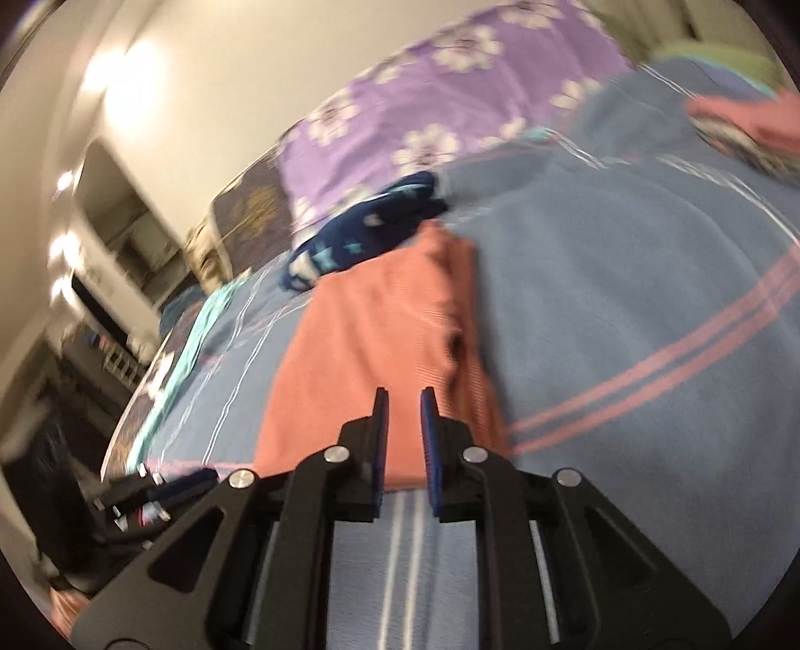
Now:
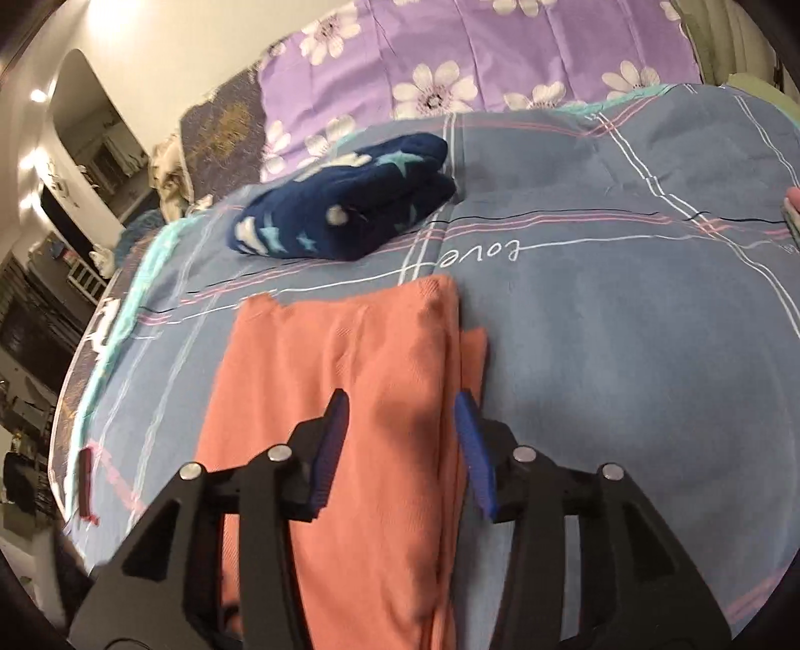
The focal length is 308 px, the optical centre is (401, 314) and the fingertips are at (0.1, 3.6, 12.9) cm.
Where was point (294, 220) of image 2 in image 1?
[341, 236]
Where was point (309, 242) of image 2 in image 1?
[355, 245]
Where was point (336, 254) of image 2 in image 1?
[377, 247]
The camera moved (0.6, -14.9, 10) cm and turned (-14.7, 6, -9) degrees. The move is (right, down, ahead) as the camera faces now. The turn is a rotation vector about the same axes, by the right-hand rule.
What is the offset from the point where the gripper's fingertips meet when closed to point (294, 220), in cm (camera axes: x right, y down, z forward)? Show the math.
In image 1: (341, 236)
Lens distortion: small
With the camera's turn undone = (341, 236) rotated by (14.7, -6, 9) degrees = (319, 128)
Disparity in y = 128 - 220 = -92 px
Pixels from centre = 128 - 314 = -186 px
Depth = (focal length * move down - pixels from centre * move ahead) / disparity = (308 * (-14.9) - (-186) * 10) / (-92) = (-4589.2 - (-1860)) / (-92) = -2729.2 / (-92) = 29.7 cm
Right of the camera: about -11.2 cm
Down from the camera: about -9.8 cm
Offset = (right, down, depth) - fingertips = (-11.2, -9.8, 29.7) - (0.1, 3.6, 12.9) = (-11.3, -13.4, 16.8) cm
Is that point where the fingertips would close? no
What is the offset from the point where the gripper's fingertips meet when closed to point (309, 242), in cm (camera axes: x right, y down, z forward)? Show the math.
In image 1: (355, 245)
Lens distortion: small
With the camera's turn undone = (355, 245) rotated by (14.7, -6, 9) degrees = (334, 142)
Disparity in y = 142 - 242 = -100 px
Pixels from centre = 142 - 314 = -172 px
Depth = (focal length * move down - pixels from centre * move ahead) / disparity = (308 * (-14.9) - (-172) * 10) / (-100) = (-4589.2 - (-1720)) / (-100) = -2869.2 / (-100) = 28.7 cm
Right of the camera: about -9.0 cm
Down from the camera: about -7.1 cm
Offset = (right, down, depth) - fingertips = (-9.0, -7.1, 28.7) - (0.1, 3.6, 12.9) = (-9.1, -10.7, 15.8) cm
Is that point where the fingertips would close? no
